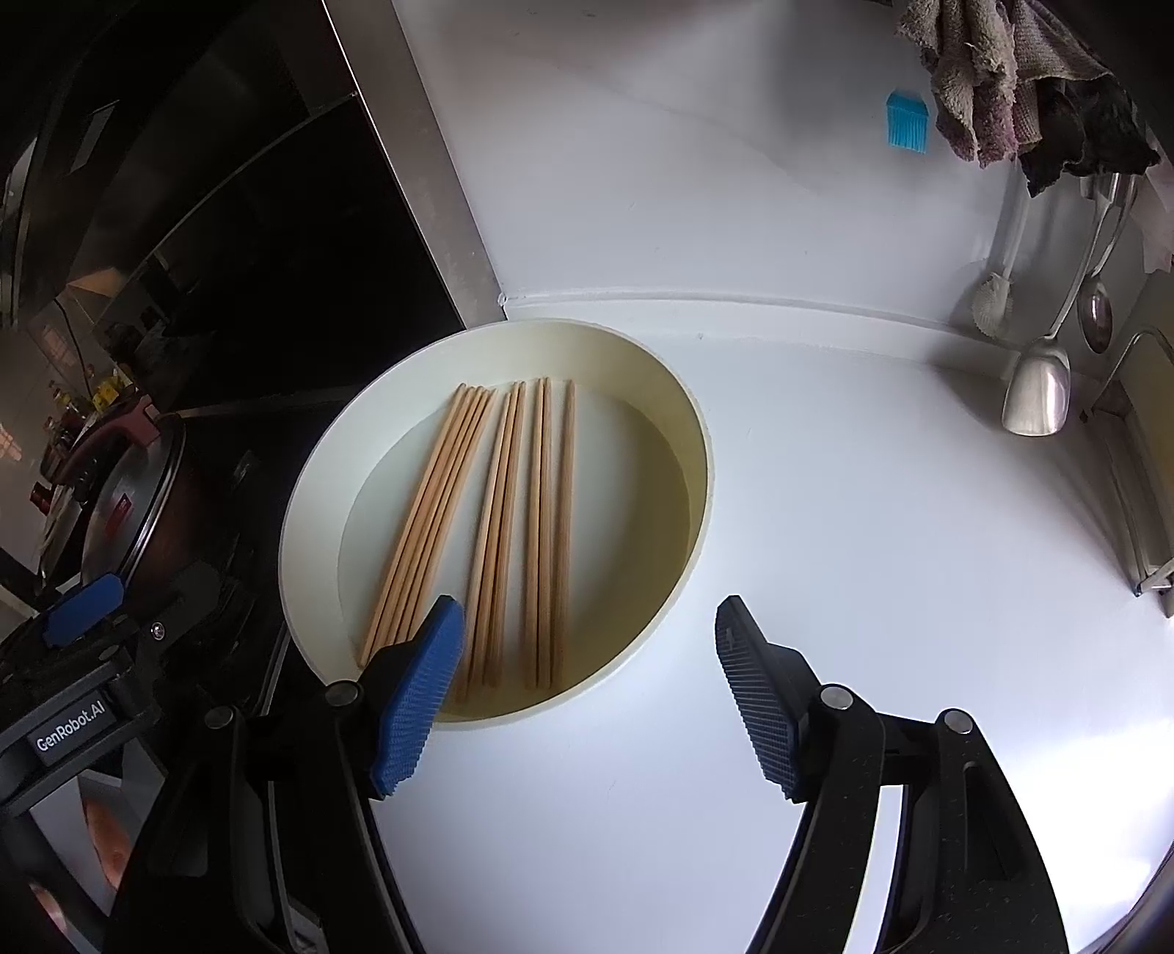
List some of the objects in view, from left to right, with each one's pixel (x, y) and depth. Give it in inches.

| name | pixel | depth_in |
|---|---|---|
| black gas stove | [250, 456] | 14.4 |
| wooden chopstick | [389, 625] | 10.7 |
| blue silicone brush | [416, 674] | 3.3 |
| wooden chopstick | [418, 606] | 10.8 |
| wooden chopstick | [475, 638] | 10.2 |
| wooden chopstick | [493, 671] | 9.7 |
| wooden chopstick | [531, 613] | 10.3 |
| wooden chopstick | [565, 491] | 11.8 |
| cream round pan | [643, 468] | 11.9 |

